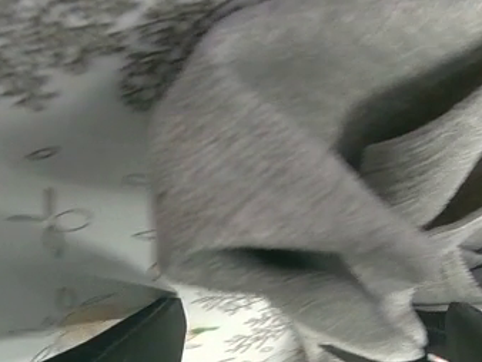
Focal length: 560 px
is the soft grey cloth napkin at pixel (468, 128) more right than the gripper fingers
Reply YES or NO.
YES.
